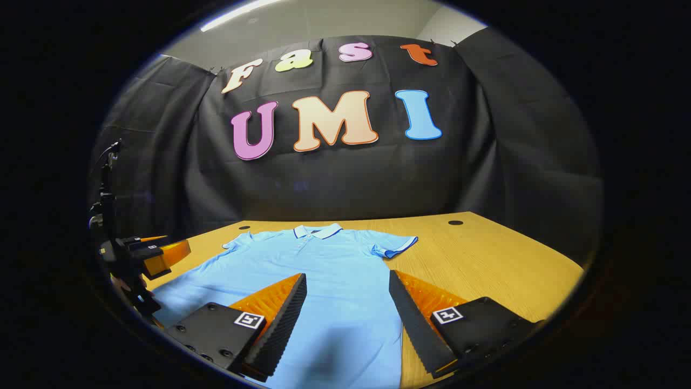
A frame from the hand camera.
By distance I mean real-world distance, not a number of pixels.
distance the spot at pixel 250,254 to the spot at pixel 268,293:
35.3 centimeters.
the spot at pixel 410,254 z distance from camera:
36.7 centimeters.
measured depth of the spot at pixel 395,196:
69.3 centimeters.
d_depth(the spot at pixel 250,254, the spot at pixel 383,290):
13.9 centimeters.
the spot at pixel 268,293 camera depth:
10.0 centimeters.
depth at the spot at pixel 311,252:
40.9 centimeters.
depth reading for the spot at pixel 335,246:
44.3 centimeters.
